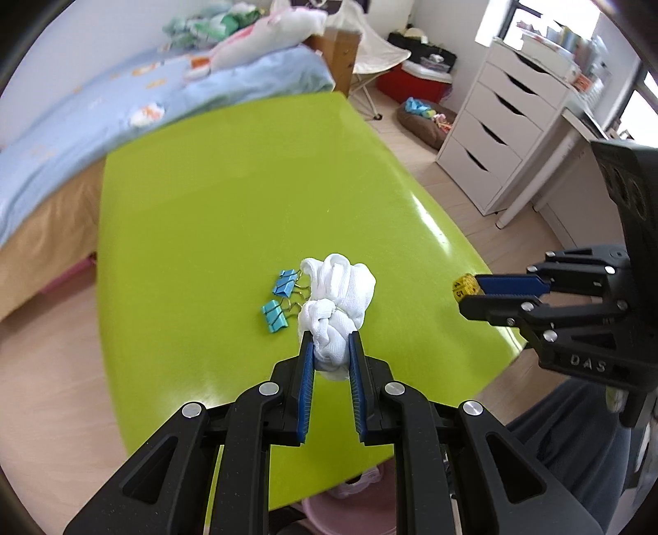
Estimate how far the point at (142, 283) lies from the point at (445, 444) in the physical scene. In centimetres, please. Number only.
28.0

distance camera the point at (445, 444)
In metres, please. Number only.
0.066

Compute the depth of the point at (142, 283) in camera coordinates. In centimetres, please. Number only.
20.9

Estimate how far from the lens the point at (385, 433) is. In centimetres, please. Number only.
6.4

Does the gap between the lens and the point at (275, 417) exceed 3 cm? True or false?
True.

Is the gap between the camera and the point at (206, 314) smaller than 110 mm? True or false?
False.

